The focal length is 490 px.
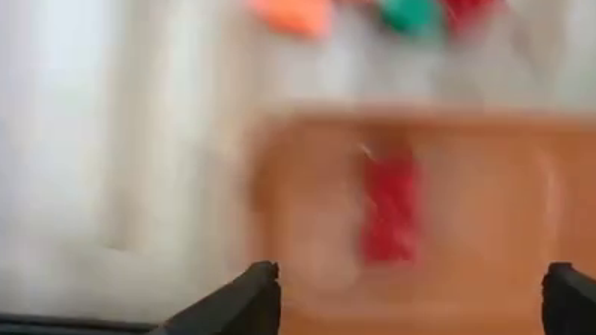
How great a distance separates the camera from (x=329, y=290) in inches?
11.66

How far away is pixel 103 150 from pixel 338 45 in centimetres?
14.6

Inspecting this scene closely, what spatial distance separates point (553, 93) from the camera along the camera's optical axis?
0.945ft

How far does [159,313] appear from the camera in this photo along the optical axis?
30.4 centimetres

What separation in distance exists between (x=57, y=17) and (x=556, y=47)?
287 millimetres

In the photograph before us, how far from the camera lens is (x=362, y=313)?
29.2cm

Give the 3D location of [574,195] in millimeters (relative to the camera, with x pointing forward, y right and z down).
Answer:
(270, 166, 16)

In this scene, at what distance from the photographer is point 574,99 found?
0.289m

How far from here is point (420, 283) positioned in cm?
29.6

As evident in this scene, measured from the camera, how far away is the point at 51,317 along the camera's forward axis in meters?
0.304

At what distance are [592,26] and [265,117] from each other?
0.210 metres

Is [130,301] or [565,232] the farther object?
[130,301]

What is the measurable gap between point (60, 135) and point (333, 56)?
6.27 inches

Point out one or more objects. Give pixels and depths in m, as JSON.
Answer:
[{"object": "red block", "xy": [389, 210], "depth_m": 0.285}]

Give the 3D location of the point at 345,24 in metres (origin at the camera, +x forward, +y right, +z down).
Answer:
(0.284, 0.028, -0.082)

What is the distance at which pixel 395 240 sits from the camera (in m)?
0.284
